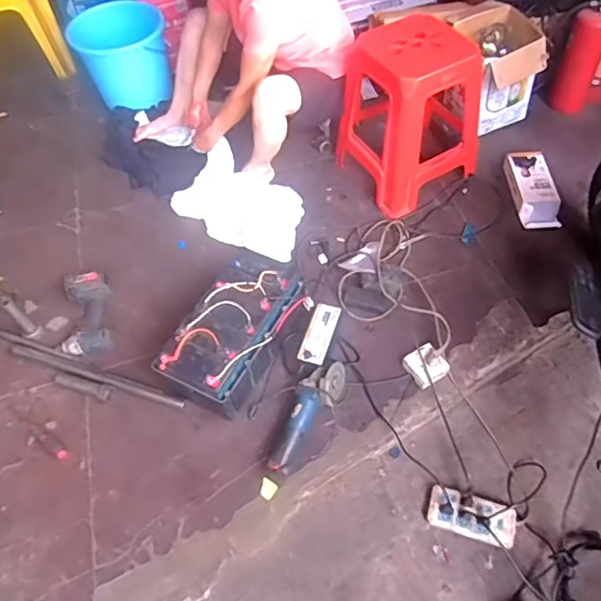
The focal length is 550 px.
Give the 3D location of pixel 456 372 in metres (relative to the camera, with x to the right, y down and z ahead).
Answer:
(0.404, 0.186, 1.409)

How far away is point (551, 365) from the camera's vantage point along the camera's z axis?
1.45 meters

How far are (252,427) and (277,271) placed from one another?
38.9cm

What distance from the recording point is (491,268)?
1.59m

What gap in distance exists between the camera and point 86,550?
1276 millimetres

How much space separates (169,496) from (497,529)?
75.7 cm

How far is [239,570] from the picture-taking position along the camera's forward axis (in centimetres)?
123.6

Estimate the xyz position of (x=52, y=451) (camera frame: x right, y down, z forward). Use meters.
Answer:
(-0.606, 0.368, 1.394)

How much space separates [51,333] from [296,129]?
98.6 centimetres

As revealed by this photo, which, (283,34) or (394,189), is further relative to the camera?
(394,189)

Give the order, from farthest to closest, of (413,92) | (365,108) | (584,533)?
(365,108) > (413,92) > (584,533)

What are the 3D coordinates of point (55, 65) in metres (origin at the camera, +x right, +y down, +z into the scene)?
(-0.992, -0.957, 2.205)

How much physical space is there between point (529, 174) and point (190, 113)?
113.3 cm

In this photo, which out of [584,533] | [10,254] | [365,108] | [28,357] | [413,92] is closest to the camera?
[584,533]

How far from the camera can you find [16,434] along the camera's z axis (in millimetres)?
1435

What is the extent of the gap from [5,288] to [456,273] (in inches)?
53.22

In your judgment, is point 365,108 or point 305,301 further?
point 365,108

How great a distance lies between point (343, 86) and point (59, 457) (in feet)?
4.26

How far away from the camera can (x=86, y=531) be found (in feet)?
4.26

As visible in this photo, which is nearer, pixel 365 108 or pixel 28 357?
pixel 28 357

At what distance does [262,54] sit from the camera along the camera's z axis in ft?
4.79

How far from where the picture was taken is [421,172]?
1587 mm

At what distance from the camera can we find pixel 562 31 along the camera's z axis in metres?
1.73
